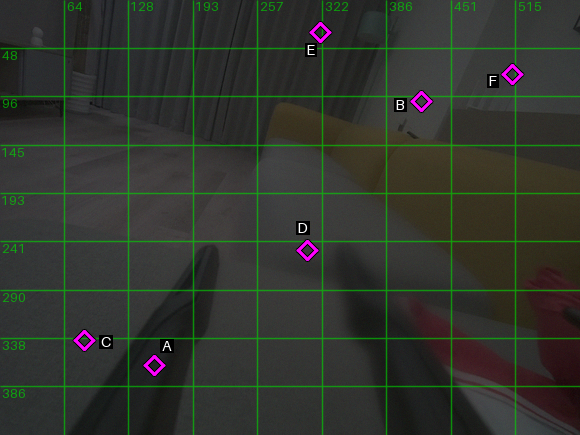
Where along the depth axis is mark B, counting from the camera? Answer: 2.13m
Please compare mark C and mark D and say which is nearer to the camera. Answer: Mark C
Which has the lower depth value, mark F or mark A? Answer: Mark A
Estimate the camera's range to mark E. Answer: 3.32m
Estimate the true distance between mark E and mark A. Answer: 3.87m
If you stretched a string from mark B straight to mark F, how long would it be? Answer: 0.53m
